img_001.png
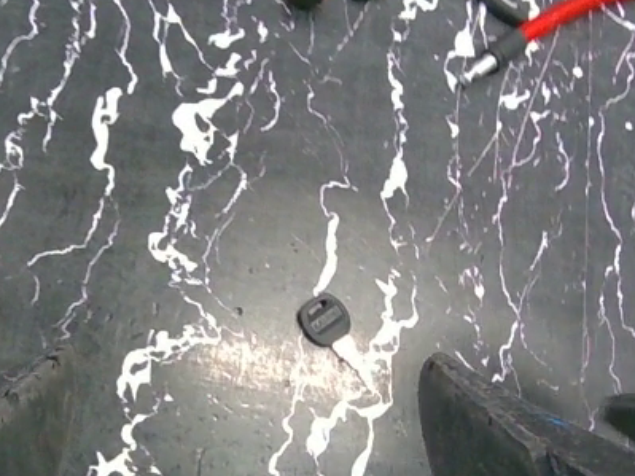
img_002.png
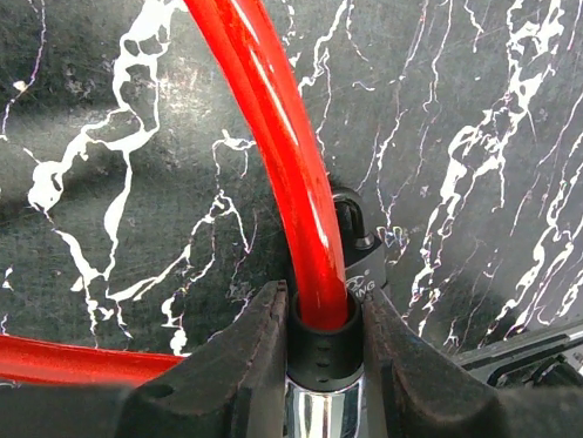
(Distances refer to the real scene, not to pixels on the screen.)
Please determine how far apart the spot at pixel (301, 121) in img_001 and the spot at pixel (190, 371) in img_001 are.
166 mm
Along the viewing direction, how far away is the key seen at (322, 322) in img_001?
391 mm
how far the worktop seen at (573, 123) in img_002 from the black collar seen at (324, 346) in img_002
302 mm
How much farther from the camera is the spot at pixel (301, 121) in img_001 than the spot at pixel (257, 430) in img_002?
345 mm
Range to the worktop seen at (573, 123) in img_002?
337 mm
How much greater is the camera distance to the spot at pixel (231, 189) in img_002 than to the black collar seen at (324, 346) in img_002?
114 mm
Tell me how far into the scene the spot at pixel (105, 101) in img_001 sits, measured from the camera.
405 mm
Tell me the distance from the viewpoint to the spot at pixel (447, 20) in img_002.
241 mm
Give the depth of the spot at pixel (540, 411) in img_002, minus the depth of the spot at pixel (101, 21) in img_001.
-388 mm
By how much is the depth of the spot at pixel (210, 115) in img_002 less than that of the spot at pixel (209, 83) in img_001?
212 mm
